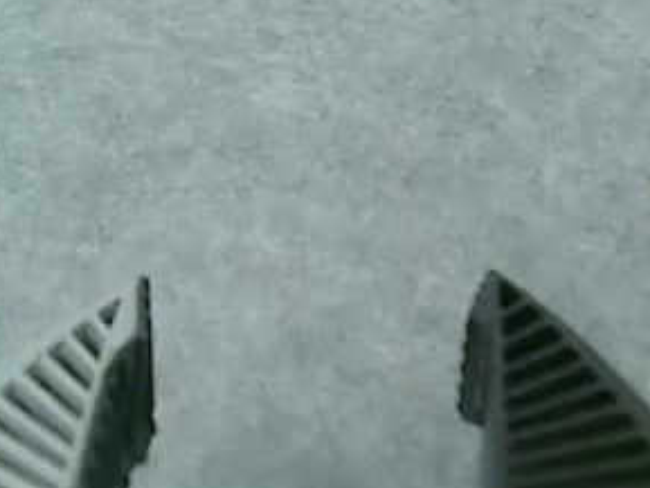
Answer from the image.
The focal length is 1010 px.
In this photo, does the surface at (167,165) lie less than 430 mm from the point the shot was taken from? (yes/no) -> yes
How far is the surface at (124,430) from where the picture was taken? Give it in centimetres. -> 11.4 cm
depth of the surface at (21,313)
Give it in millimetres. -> 210 mm
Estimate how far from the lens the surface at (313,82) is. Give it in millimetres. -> 255 mm
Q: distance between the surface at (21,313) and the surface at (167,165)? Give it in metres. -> 0.049 m
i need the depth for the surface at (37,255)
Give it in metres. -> 0.218 m
